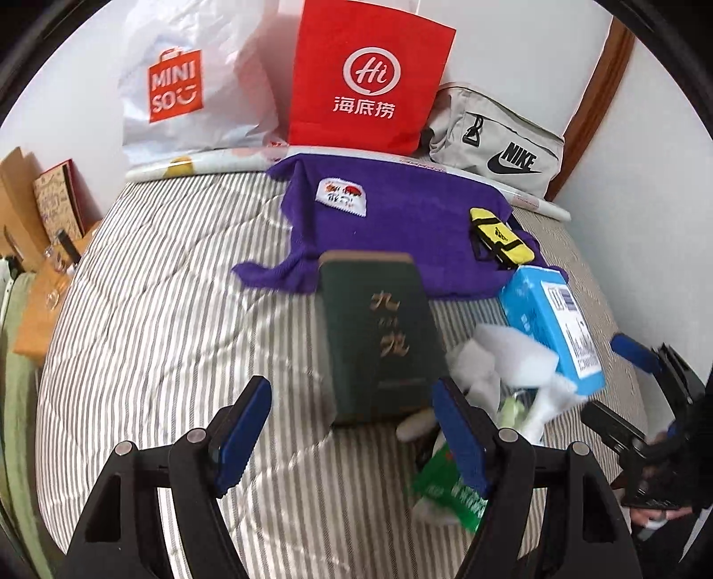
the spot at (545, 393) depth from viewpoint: 0.180 m
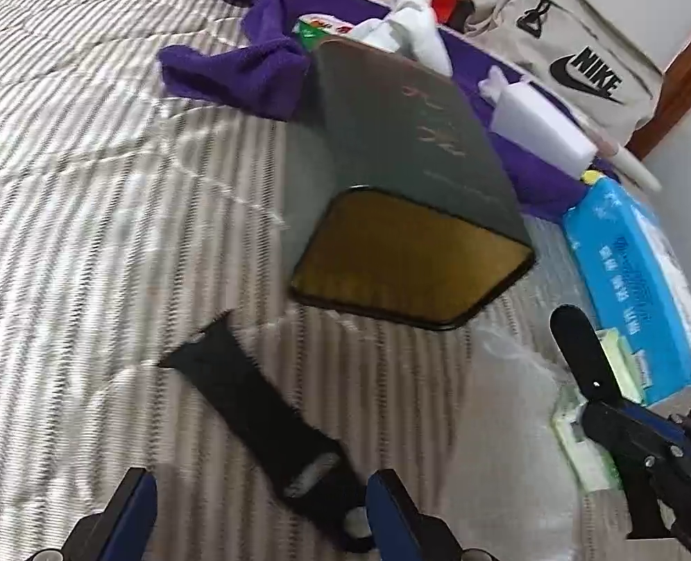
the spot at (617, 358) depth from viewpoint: 0.185 m
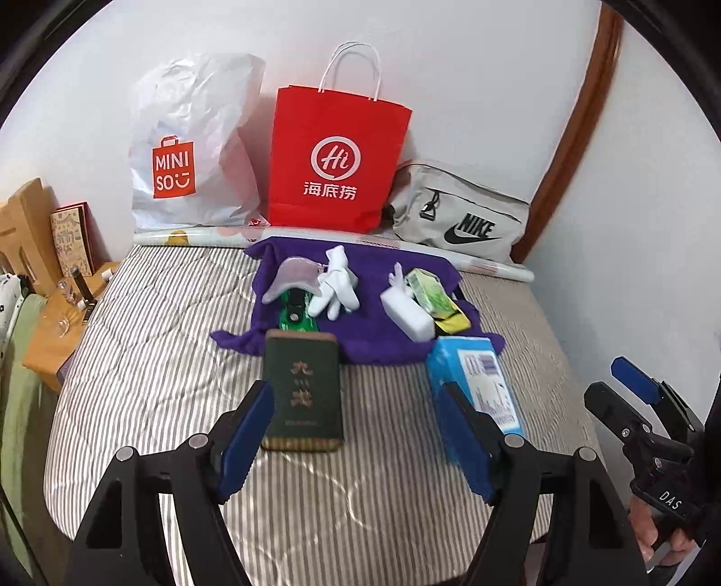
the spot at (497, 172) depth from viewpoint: 0.589 m
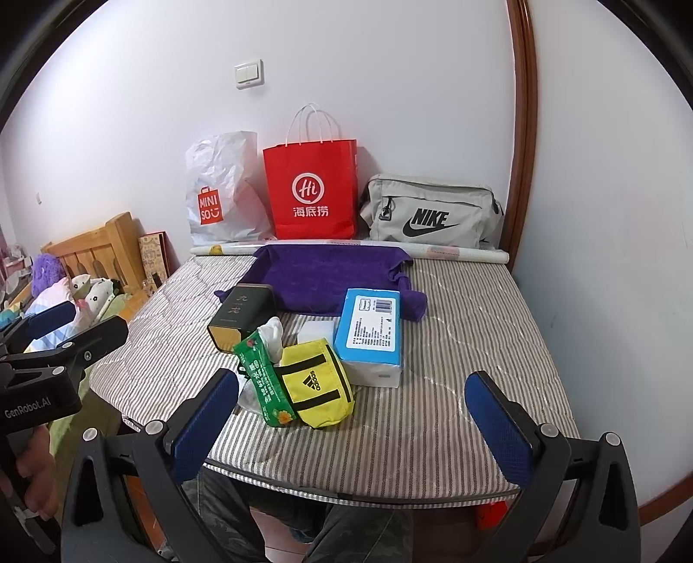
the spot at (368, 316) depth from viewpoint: 0.393 m
